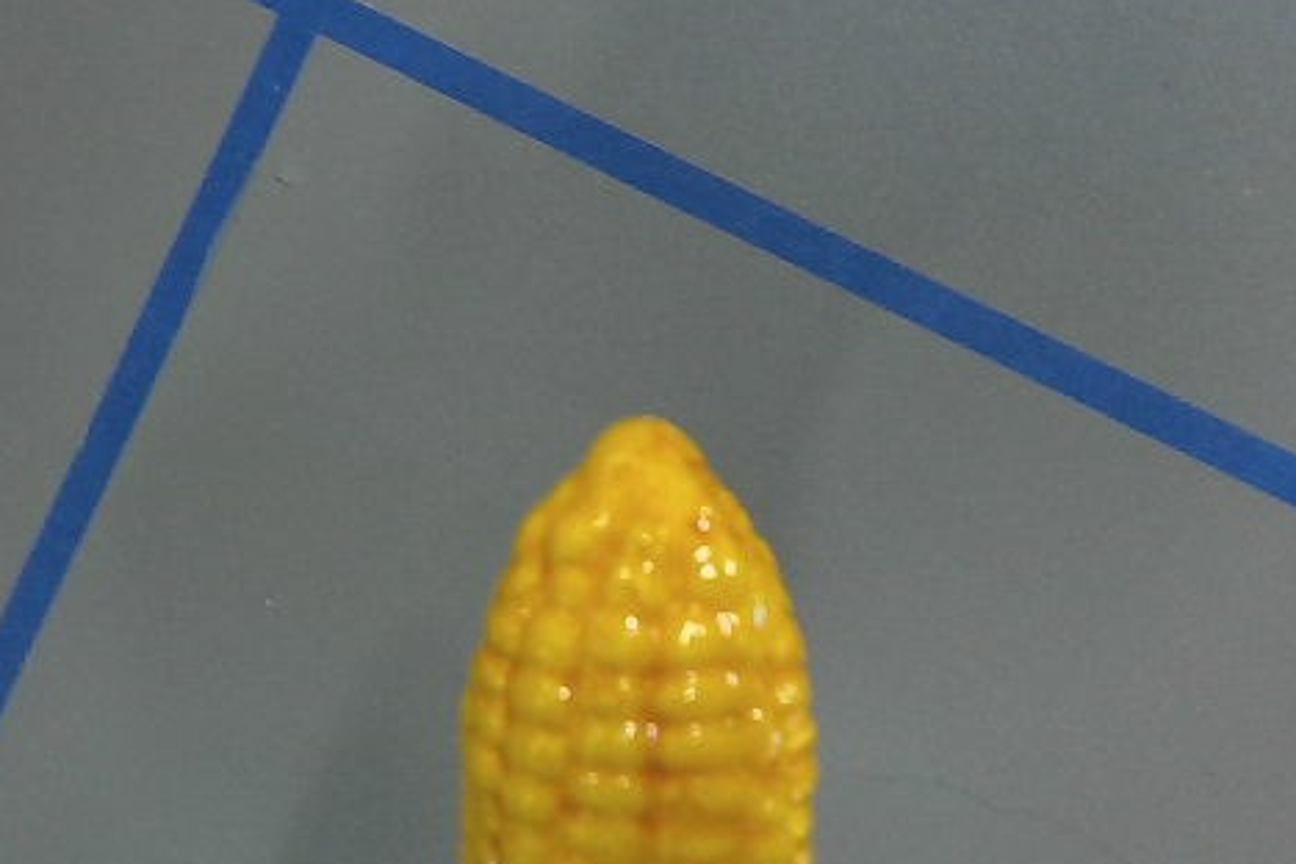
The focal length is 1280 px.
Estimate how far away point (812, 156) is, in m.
0.281
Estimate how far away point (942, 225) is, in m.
0.279
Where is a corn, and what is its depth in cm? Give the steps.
Location: (635, 721)
Edge pixels: (463, 739), (815, 739)
Size in pixels = 815 - 463 = 352 px
Actual size ~ 4.1 cm
Depth = focal length * actual size / size in pixels = 1280 * 4.1 / 352 = 14.9 cm
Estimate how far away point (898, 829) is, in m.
0.288
